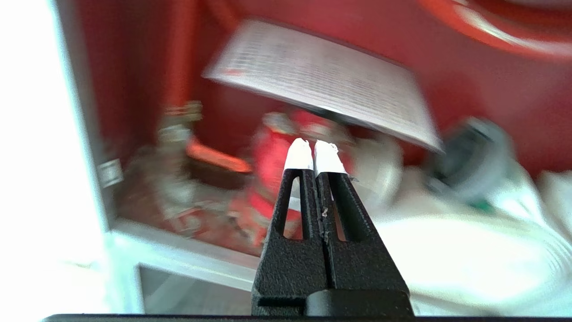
Tell me how far into the scene the card near column 326, row 82 sits, measured from the camera. Report lengths in cm. Answer: 26.0 cm
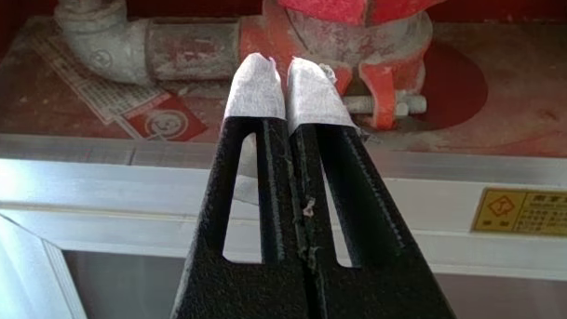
Tell me how far into the scene the surface at column 153, row 316 sits, measured from the camera. Report lengths in cm. Answer: 41.9 cm
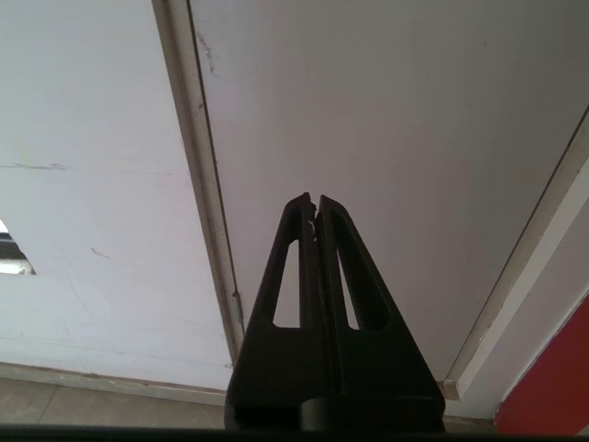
Tell me how far into the scene the surface at column 233, row 58 sits, measured from the camera. Report lengths in cm. Answer: 52.1 cm
